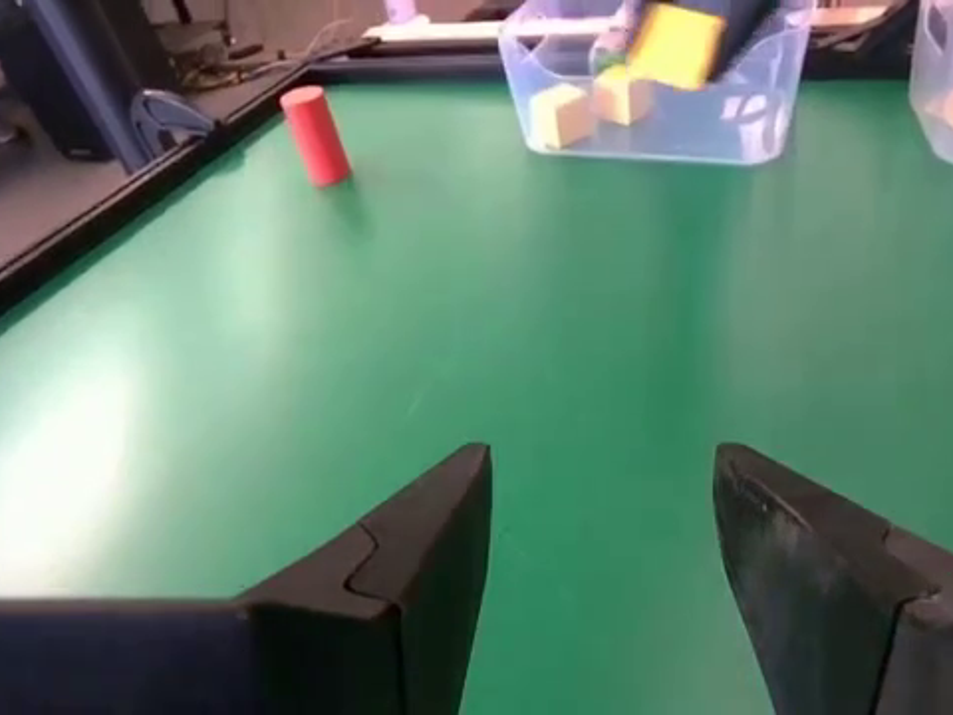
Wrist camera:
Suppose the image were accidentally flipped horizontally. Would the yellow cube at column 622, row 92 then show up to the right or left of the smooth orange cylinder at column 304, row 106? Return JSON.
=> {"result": "left"}
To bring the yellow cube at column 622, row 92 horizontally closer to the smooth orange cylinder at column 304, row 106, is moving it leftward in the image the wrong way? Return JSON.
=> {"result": "no"}
